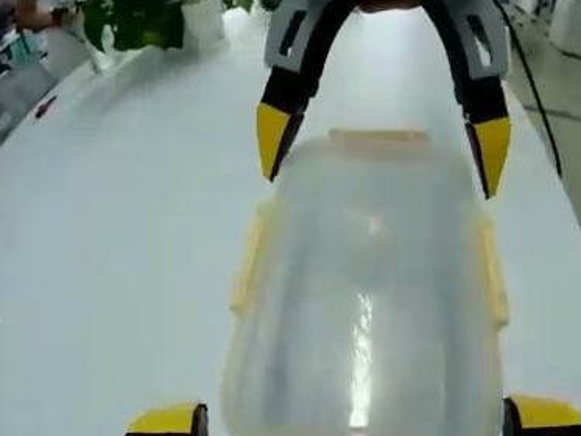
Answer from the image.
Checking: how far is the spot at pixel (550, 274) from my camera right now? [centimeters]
18.1 cm from the camera.
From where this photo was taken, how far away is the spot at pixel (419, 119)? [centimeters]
About 31.8 cm.
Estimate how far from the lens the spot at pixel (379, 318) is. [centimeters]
Estimated at 16.9 cm.
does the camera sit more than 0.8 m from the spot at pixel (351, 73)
No
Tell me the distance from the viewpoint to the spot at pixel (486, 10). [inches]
4.7 in, roughly.
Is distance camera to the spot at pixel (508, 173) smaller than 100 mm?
No
